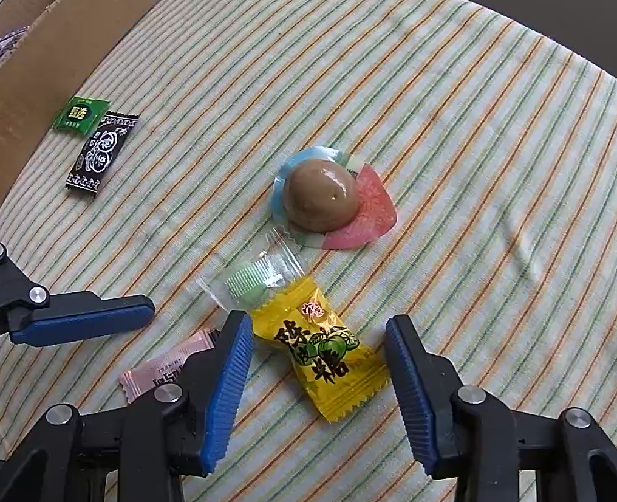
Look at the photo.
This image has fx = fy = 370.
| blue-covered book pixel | no blue-covered book visible |
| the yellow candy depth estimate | 12 cm |
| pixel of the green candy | column 252, row 278 |
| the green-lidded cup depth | no green-lidded cup visible |
